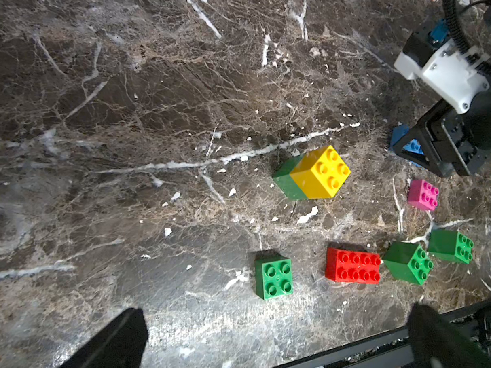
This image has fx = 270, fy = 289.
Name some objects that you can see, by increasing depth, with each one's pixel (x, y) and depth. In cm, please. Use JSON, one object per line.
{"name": "yellow toy block", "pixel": [321, 173], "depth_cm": 22.8}
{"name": "green toy block", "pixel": [274, 279], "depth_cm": 26.2}
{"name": "green toy block", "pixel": [282, 178], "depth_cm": 28.1}
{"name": "red toy block", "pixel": [343, 266], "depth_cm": 29.9}
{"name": "green toy block", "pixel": [407, 262], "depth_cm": 31.8}
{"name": "pink toy block", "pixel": [422, 195], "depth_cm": 37.0}
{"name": "green toy block", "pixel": [445, 244], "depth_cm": 37.0}

